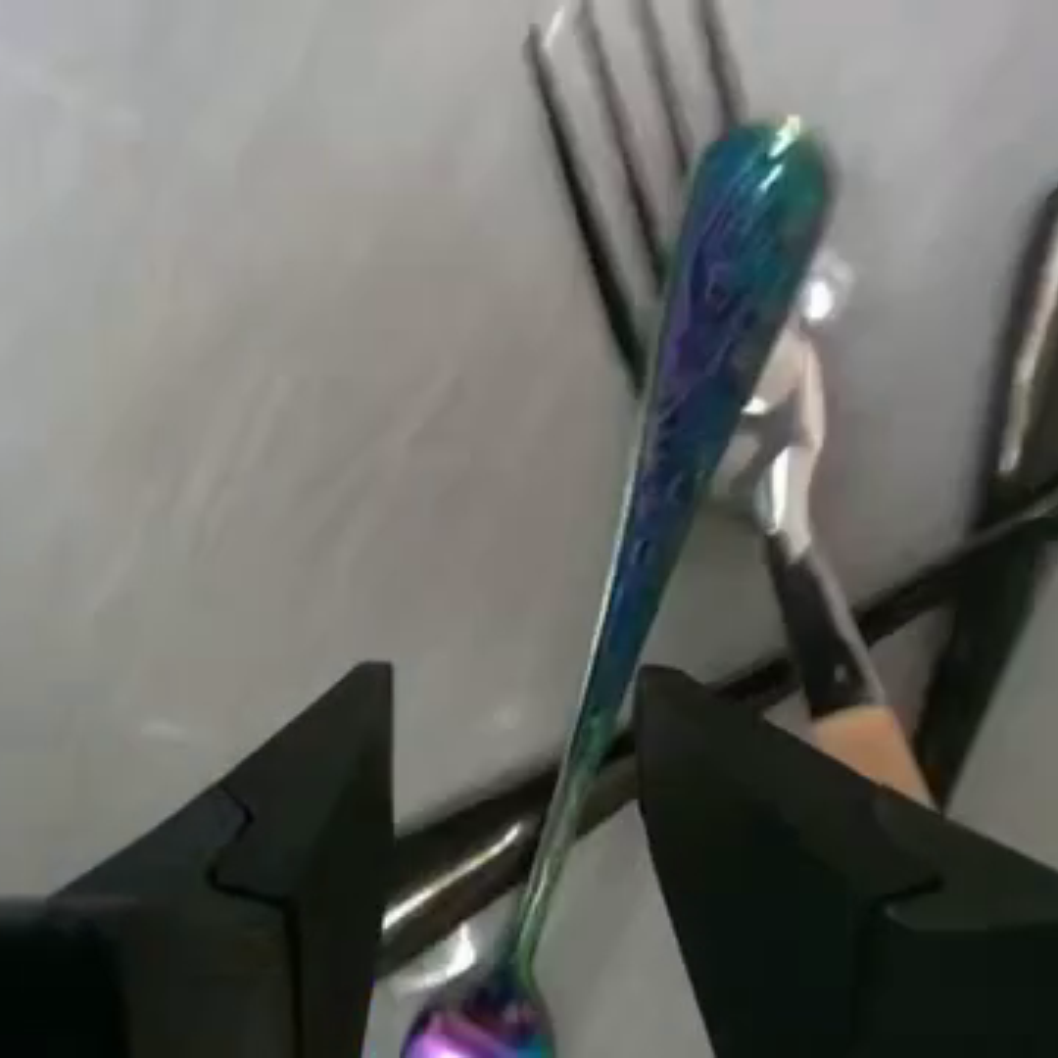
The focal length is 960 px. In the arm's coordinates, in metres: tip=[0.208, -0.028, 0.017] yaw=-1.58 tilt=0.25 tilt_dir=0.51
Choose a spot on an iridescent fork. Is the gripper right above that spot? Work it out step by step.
Iridescent fork: pixel (677, 504)
Where the gripper would land: (527, 645)
Gap right in the image ~ 0.020 m
Gap up in the image ~ 0.021 m
Image right, in the arm's axes = (cos(yaw), sin(yaw)) = (cos(-1.58), sin(-1.58)) = (-0.009, -1.000)
Image up, in the arm's axes = (-sin(yaw), cos(yaw)) = (1.000, -0.009)
Move = gap right * image right + gap up * image up = 0.020 * (-0.009, -1.000) + 0.021 * (1.000, -0.009) = (0.021, -0.020) m
Goal = tip + move = (0.208, -0.028) + (0.021, -0.020) = (0.229, -0.048) m
Distance to move = sqrt(0.021**2 + (-0.020)**2) = 0.029 m
Lined up (within 0.02 m)? 0.029 >= 0.02, so no
